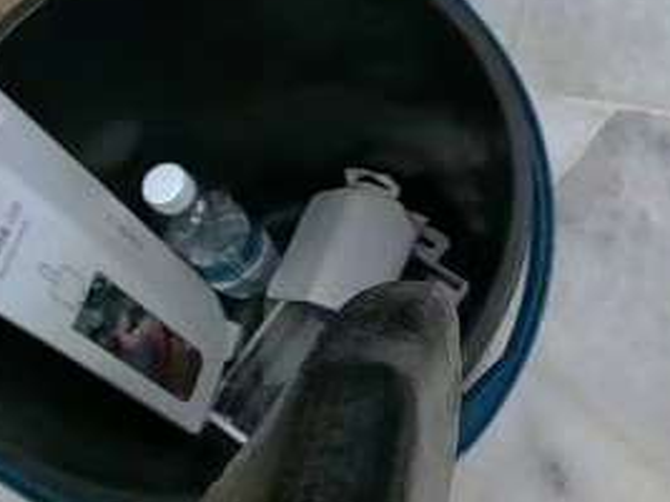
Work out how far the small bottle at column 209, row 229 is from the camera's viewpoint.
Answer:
about 665mm
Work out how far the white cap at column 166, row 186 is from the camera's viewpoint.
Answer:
about 627mm
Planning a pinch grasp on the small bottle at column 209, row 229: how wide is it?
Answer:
about 51mm
